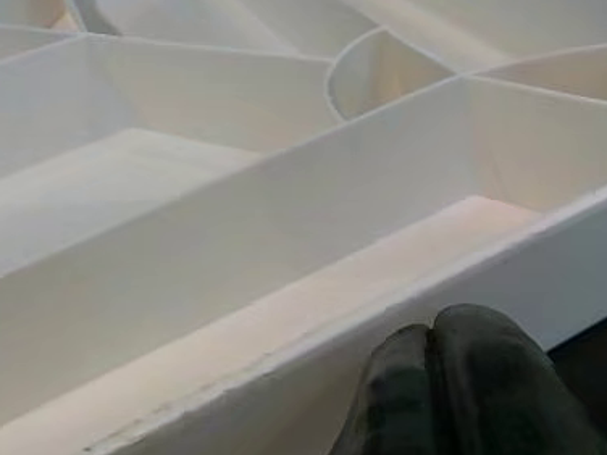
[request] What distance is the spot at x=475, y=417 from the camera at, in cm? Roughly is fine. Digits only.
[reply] 6
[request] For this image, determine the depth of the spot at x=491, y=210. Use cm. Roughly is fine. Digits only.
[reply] 14
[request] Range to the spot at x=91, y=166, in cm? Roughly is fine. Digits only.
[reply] 20
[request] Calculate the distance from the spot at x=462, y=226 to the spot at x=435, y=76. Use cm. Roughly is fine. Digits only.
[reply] 6
